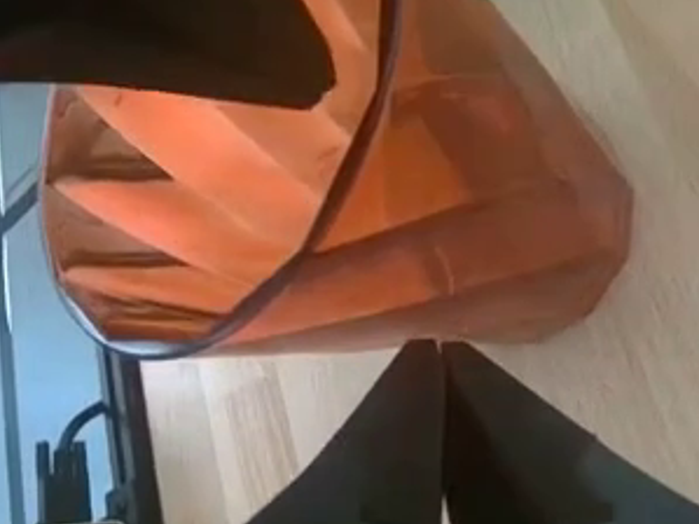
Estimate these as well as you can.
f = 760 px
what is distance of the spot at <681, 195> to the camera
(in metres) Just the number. 0.214
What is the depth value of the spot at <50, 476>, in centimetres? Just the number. 35.3
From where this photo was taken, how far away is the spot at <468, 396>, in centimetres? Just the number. 8.3
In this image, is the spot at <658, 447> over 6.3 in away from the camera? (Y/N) Y
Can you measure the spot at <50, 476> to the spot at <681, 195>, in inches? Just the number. 11.6
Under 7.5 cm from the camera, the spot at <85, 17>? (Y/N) N
